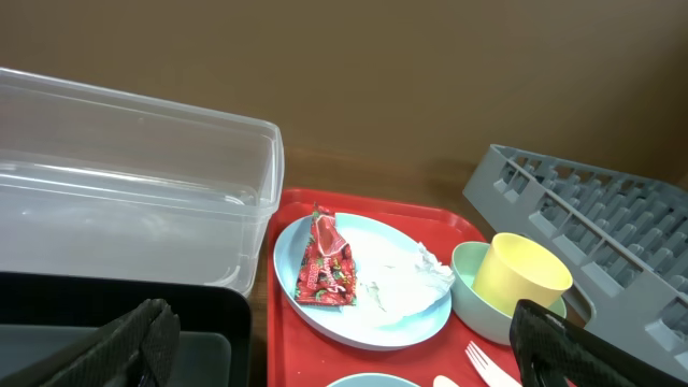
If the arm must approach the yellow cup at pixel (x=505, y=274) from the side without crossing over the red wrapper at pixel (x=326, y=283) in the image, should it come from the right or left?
right
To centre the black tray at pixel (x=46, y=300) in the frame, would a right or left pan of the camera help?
left
